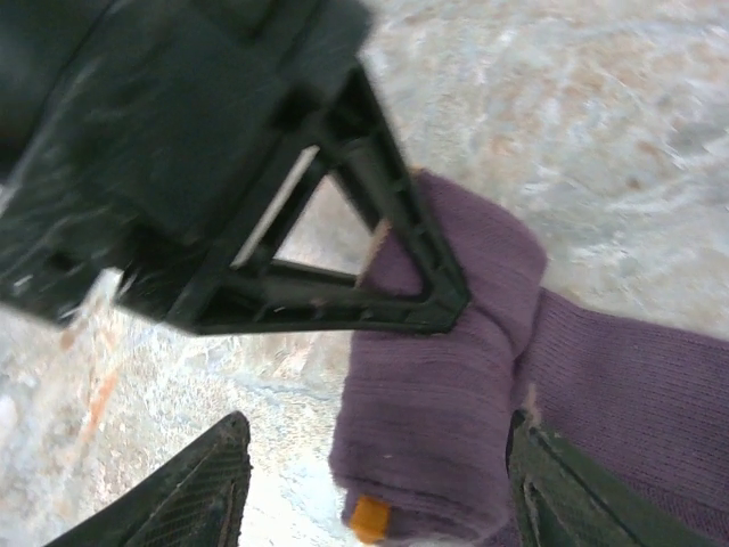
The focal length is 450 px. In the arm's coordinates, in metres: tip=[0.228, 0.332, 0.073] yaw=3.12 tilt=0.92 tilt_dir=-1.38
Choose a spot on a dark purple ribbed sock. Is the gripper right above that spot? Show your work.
Dark purple ribbed sock: at (633, 390)
Where the gripper would land: (403, 446)
Gap right in the picture ≈ 0.067 m
Gap up in the picture ≈ 0.017 m
Picture right, in the arm's axes = (cos(yaw), sin(yaw)) = (cos(3.12), sin(3.12)) = (-1.000, 0.022)
Picture up, in the arm's axes = (-sin(yaw), cos(yaw)) = (-0.022, -1.000)
Move = gap right × picture right + gap up × picture up = 0.067 × (-1.000, 0.022) + 0.017 × (-0.022, -1.000) = (-0.067, -0.016) m
New position = tip + move = (0.228, 0.332) + (-0.067, -0.016) = (0.161, 0.316) m
Length of the move = √((-0.067)² + (-0.016)²) = 0.069 m
Lined up (within 0.02 m)? 0.069 ≥ 0.02, so no
